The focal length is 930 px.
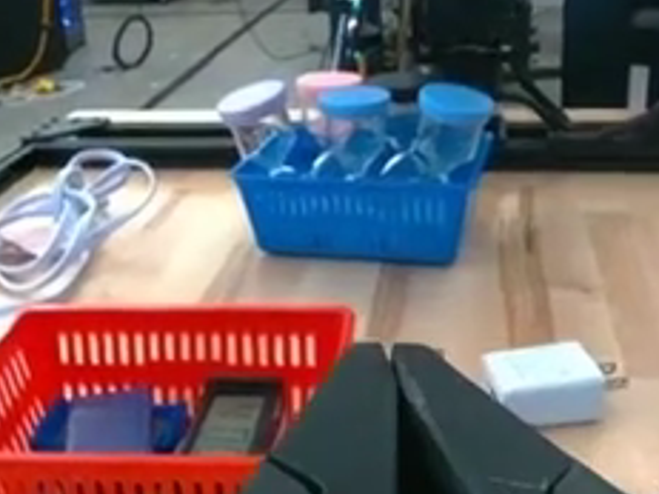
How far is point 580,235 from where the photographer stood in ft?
1.984

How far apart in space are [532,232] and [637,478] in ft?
0.846

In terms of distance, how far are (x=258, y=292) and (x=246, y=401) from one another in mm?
168

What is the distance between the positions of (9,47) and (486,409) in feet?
14.654

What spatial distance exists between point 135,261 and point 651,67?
25.40 inches

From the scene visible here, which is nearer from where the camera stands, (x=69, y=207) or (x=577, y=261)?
(x=577, y=261)

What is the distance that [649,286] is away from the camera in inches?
20.93

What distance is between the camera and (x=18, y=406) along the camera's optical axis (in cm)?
39.0

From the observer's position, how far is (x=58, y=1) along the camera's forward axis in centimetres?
433.3

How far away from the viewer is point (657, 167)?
0.710m

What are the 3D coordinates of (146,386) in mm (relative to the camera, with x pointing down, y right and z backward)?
(61, -80, -403)

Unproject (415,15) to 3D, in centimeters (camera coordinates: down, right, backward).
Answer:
(-17.2, 6.3, -68.5)

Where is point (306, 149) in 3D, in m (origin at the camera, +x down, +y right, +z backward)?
(-0.062, -0.015, -0.589)

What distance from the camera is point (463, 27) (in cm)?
67.2

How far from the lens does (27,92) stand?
13.596 ft

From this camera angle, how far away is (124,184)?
2.242 feet

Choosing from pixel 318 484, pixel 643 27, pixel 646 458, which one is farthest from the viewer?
pixel 643 27

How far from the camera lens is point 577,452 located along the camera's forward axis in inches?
15.53

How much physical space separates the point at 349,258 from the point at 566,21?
548mm

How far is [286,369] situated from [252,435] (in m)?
0.046

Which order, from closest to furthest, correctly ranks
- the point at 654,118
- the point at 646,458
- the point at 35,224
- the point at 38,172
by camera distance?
the point at 646,458
the point at 35,224
the point at 654,118
the point at 38,172

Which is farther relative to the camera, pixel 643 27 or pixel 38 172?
pixel 643 27

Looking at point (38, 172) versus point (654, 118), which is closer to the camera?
point (654, 118)
